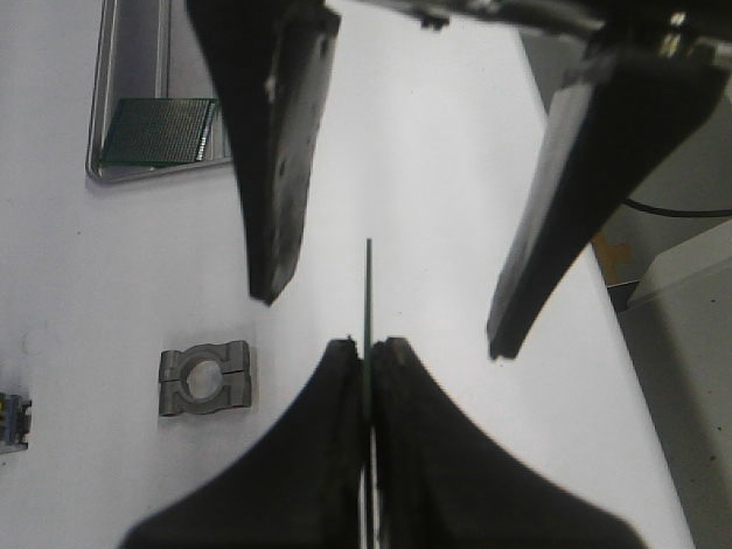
[INFO] less depth (the spot at (89, 521) vs the spot at (373, 369)): the spot at (373, 369)
[INFO] the spot at (601, 327) z-depth: 330 millimetres
[INFO] lens-to-spot at (161, 358) distance: 347 millimetres
